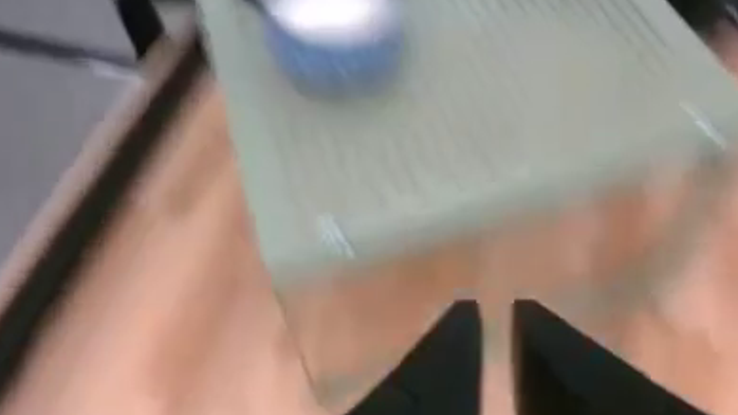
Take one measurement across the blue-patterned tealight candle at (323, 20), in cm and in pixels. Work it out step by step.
Actual span ≈ 6.3 cm
Edge pixels: (266, 36), (399, 0)
Span in pixels = √((399 − 266)² + (36 − 0)²) = 138 px
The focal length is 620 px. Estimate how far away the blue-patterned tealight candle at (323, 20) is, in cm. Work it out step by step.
Distance = focal length × actual span / span in pixels = 620 × 6.3 / 138 = 28.3 cm
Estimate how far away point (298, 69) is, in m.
0.272
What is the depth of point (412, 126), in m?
0.270
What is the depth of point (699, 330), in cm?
40.8
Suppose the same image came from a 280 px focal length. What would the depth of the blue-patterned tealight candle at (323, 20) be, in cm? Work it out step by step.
Distance = focal length × actual span / span in pixels = 280 × 6.3 / 138 = 12.8 cm
